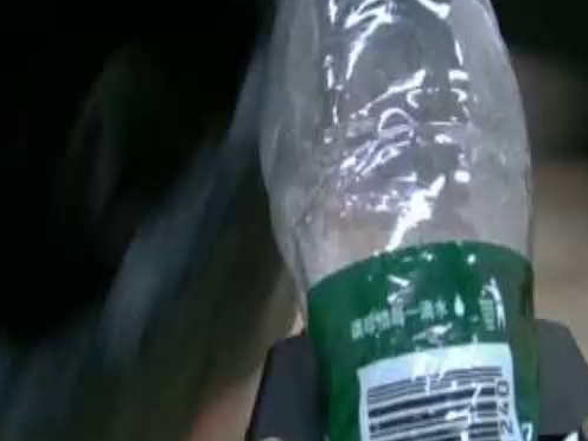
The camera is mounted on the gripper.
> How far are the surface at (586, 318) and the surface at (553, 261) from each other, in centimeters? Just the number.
10.7
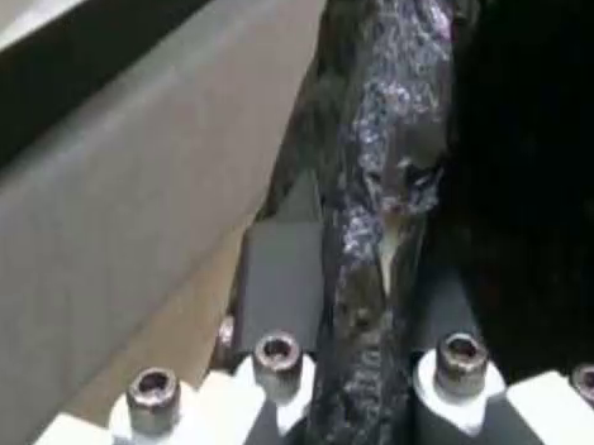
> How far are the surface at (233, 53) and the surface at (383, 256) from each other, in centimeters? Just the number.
45.3
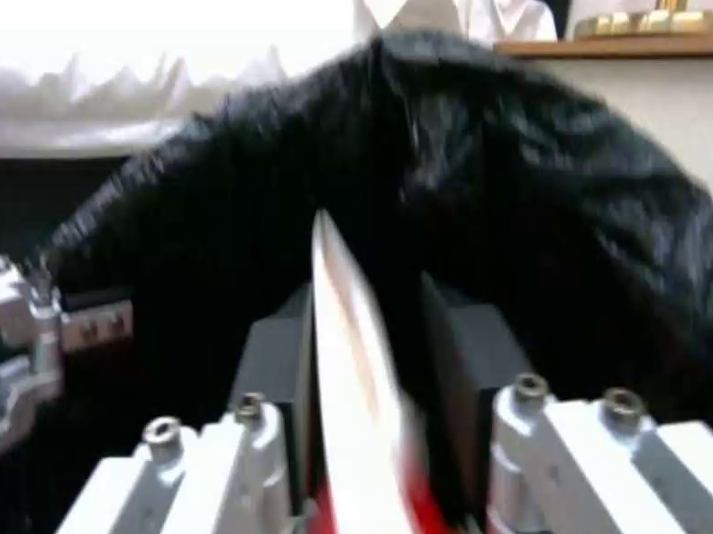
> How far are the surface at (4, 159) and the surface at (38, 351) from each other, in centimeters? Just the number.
41.7
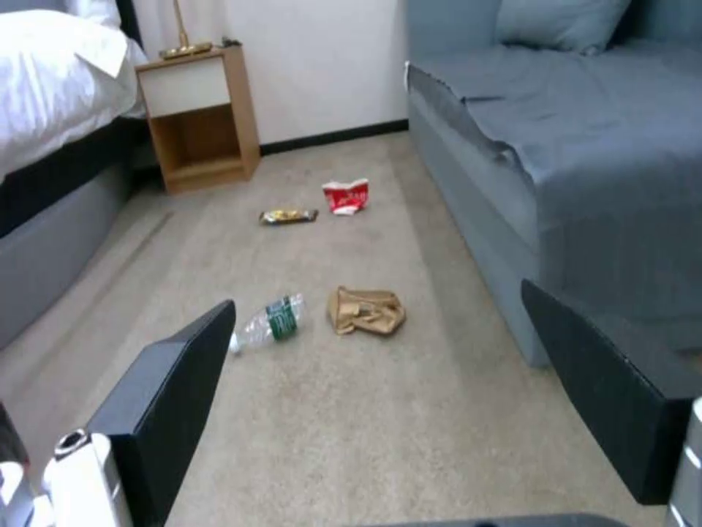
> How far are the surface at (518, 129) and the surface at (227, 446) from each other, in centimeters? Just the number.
63.8
